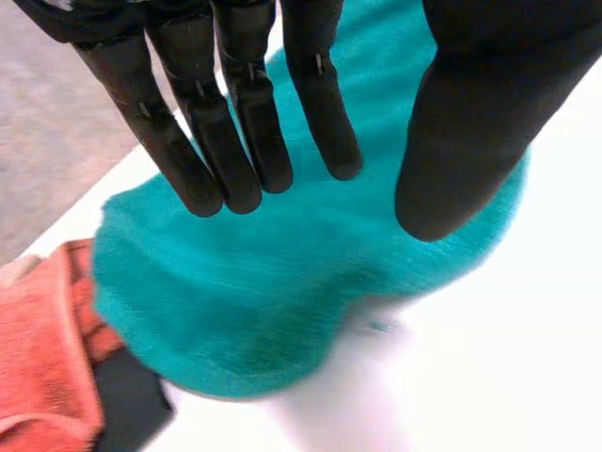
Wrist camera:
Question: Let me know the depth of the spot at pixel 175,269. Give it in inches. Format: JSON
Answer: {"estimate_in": 11.5}

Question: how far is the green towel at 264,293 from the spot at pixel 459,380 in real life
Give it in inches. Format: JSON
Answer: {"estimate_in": 5.2}

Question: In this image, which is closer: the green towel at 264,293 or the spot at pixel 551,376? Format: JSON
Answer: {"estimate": "spot at pixel 551,376"}

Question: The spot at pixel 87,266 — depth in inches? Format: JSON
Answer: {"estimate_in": 12.7}

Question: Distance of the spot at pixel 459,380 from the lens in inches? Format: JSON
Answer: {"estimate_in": 6.5}

